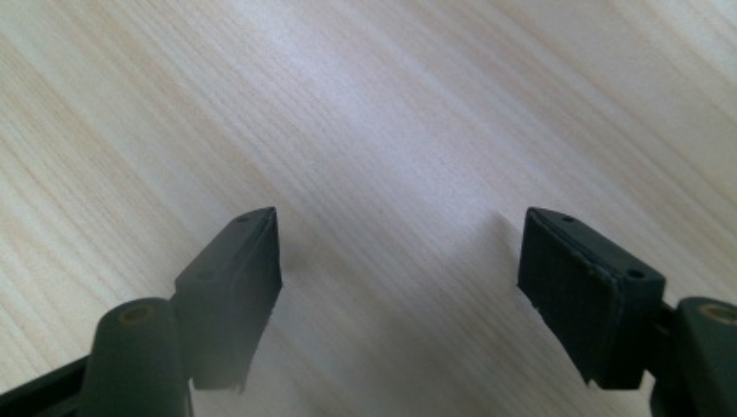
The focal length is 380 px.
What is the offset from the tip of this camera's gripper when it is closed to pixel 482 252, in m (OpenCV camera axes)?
(0.026, 0.007, 0.001)

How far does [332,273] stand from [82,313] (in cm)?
7.7

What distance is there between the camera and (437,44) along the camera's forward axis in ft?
0.386

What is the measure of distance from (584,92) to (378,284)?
0.286ft

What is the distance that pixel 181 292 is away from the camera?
6.4cm

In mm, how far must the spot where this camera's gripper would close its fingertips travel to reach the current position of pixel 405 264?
11

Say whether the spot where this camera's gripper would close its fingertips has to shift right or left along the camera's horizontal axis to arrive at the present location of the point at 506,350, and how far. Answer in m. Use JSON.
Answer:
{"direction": "right", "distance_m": 0.032}

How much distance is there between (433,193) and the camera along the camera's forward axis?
115 millimetres

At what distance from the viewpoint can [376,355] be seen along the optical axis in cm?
11.3

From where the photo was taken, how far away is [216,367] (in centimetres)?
6.7

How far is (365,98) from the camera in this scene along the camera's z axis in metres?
0.117

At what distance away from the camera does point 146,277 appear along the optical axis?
4.45 inches

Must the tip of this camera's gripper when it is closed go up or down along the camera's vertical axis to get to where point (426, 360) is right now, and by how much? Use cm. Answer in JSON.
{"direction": "down", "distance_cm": 3.9}

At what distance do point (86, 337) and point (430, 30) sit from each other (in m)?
0.142

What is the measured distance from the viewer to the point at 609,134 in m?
0.116

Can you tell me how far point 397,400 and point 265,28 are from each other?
0.396 ft

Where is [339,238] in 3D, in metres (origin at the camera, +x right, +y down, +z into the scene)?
(-0.008, 0.009, 0.114)

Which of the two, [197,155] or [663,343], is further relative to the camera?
[197,155]

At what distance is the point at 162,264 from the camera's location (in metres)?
0.113

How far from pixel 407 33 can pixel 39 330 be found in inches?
5.69

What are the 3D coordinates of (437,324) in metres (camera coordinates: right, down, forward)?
(0.021, 0.035, 0.113)

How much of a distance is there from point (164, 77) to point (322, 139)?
0.053 m

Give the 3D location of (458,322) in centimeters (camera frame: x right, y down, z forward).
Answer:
(2.7, 3.4, 11.3)

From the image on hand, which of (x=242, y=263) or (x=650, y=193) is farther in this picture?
(x=650, y=193)

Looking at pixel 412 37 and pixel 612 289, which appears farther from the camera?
pixel 412 37
